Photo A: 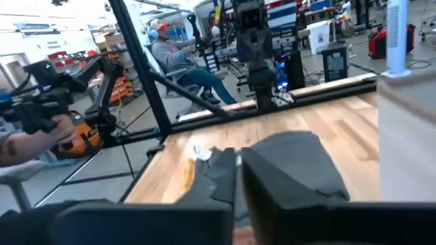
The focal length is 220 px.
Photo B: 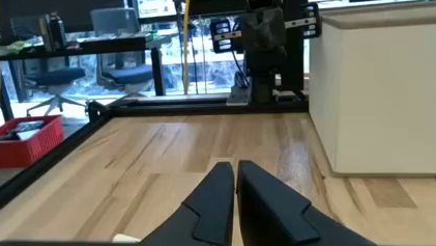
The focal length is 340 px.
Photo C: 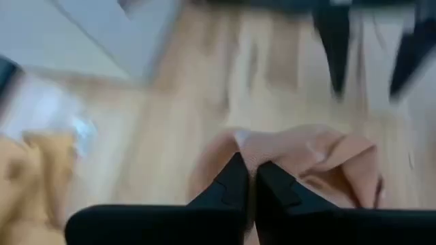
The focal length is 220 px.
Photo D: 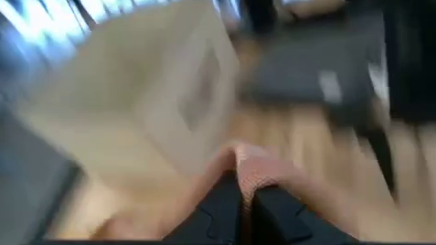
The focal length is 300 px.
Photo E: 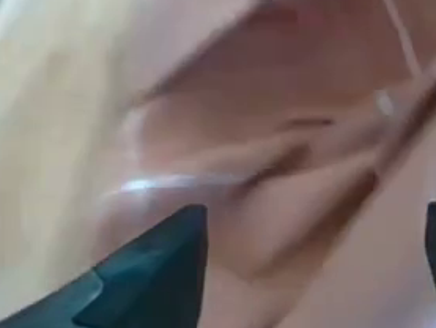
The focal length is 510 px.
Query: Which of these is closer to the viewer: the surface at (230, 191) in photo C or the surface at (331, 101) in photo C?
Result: The surface at (230, 191) in photo C
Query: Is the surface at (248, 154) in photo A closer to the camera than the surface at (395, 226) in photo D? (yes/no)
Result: Yes
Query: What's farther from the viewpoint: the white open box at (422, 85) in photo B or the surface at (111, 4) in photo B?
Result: The surface at (111, 4) in photo B
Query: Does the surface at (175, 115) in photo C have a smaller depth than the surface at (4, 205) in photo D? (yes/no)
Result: Yes
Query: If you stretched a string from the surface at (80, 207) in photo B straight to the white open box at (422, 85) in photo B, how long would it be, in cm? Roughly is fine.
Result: Roughly 45 cm
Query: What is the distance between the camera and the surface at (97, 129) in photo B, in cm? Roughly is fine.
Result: Roughly 72 cm
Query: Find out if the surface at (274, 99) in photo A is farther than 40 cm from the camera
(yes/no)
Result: Yes
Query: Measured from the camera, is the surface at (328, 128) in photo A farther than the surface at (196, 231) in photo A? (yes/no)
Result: Yes
